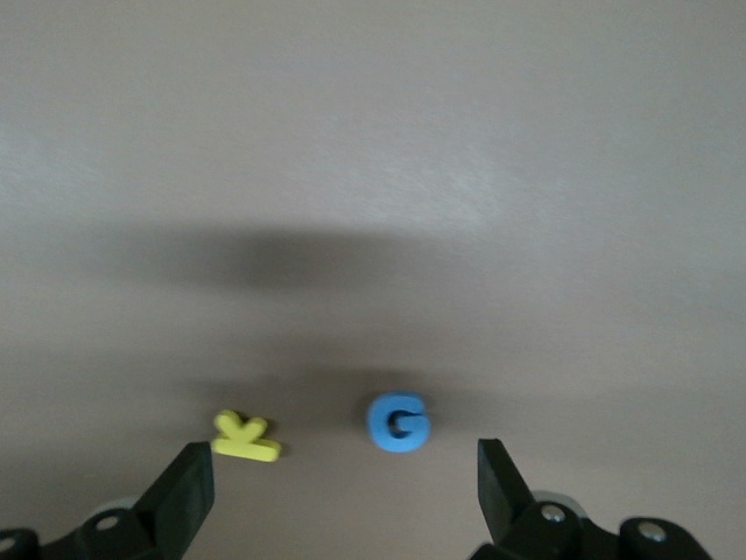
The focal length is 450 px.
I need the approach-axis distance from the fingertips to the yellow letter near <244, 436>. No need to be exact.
approximately 3 inches
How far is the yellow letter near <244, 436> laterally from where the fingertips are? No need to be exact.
2 inches to the left
